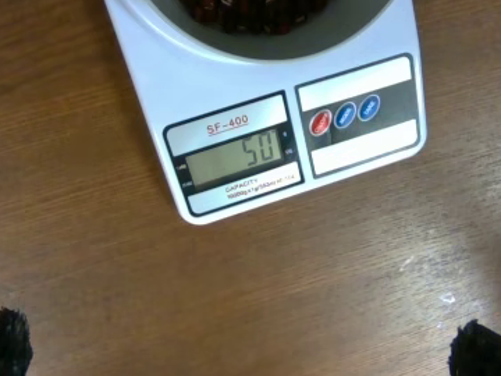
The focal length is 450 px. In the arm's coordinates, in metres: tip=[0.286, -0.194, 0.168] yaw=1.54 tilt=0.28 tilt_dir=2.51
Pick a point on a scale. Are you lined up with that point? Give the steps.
Scale: at (283, 113)
Going straight down, the gripper lands at: (199, 181)
Offset right in the picture: about 0.046 m
Offset up in the picture: about 0.037 m
Picture right, in the arm's axes = (cos(yaw), sin(yaw)) = (cos(1.54), sin(1.54)) = (0.031, 1.000)
Picture up, in the arm's axes = (-sin(yaw), cos(yaw)) = (-1.000, 0.031)
Move = offset right * picture right + offset up * picture up = 0.046 * (0.031, 1.000) + 0.037 * (-1.000, 0.031) = (-0.036, 0.047) m
Target = tip + move = (0.286, -0.194) + (-0.036, 0.047) = (0.250, -0.147) m
Length of the move = sqrt((-0.036)^2 + 0.047^2) = 0.059 m
Lined up (within 0.02 m)? 0.059 >= 0.02, so no
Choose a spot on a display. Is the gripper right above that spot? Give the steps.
Display: at (240, 156)
Going straight down, the gripper lands at: (199, 181)
Offset right in the picture: about 0.023 m
Offset up in the picture: about 0.015 m
Picture right, in the arm's axes = (cos(yaw), sin(yaw)) = (cos(1.54), sin(1.54)) = (0.031, 1.000)
Picture up, in the arm's axes = (-sin(yaw), cos(yaw)) = (-1.000, 0.031)
Move = offset right * picture right + offset up * picture up = 0.023 * (0.031, 1.000) + 0.015 * (-1.000, 0.031) = (-0.014, 0.023) m
Target = tip + move = (0.286, -0.194) + (-0.014, 0.023) = (0.272, -0.171) m
Length of the move = sqrt((-0.014)^2 + 0.023^2) = 0.027 m
Lined up (within 0.02 m)? 0.027 >= 0.02, so no
